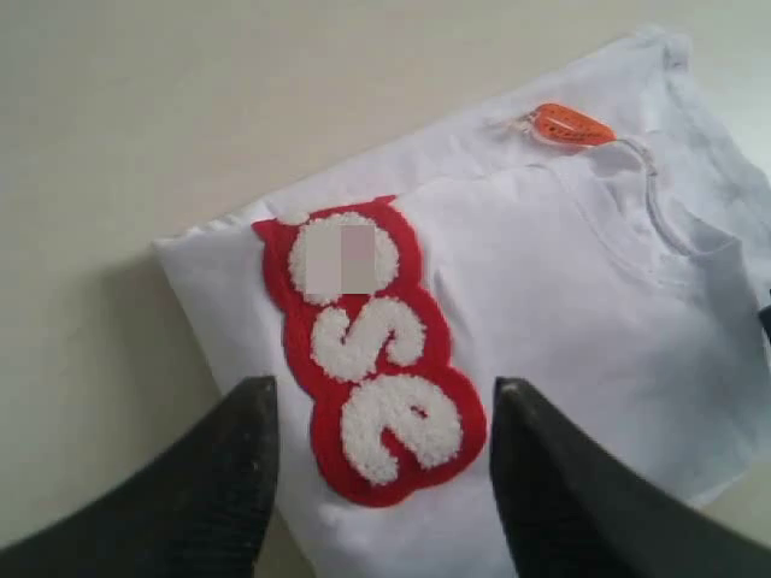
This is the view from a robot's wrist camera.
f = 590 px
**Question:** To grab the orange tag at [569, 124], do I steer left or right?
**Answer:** right

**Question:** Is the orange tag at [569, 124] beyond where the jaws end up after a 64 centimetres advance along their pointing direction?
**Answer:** no

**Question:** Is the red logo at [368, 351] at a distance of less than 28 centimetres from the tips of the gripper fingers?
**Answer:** yes

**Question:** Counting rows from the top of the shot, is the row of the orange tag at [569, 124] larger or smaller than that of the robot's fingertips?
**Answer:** smaller

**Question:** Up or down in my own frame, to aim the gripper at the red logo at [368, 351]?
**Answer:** down

